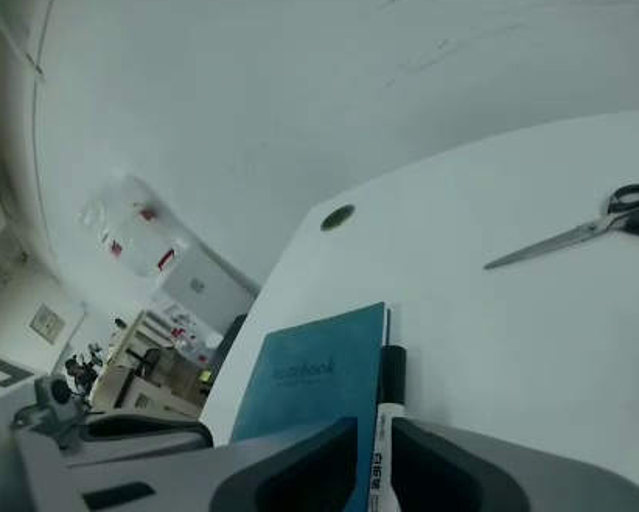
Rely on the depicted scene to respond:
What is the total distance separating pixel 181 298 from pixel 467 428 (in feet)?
3.817

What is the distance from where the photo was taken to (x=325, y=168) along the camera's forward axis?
27.23 inches

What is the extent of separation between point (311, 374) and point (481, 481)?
15.0 cm

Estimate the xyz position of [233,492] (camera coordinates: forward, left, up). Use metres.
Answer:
(0.037, 0.023, -0.051)

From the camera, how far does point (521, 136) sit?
275 millimetres

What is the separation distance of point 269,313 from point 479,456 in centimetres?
29.3

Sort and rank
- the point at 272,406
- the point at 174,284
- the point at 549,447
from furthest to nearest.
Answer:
the point at 174,284
the point at 272,406
the point at 549,447

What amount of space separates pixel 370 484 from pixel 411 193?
0.336m

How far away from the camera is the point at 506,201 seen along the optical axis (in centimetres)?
19.3

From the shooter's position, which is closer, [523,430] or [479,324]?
[523,430]

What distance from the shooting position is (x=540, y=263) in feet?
0.411

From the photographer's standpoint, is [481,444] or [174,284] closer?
[481,444]

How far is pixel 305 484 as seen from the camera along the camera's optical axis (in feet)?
0.171

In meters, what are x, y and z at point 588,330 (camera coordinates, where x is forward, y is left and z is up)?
(0.074, -0.150, -0.036)

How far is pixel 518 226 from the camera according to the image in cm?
16.2

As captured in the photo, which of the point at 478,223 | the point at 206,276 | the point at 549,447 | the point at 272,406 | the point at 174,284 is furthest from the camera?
the point at 206,276

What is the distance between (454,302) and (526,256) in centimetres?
6.9

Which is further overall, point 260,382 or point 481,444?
point 260,382

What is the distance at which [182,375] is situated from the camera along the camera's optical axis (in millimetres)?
2473

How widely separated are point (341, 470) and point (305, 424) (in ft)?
0.258

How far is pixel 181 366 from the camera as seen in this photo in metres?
2.672

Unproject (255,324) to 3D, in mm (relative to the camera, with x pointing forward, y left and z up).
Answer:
(316, 90, -91)

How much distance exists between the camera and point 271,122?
0.658m
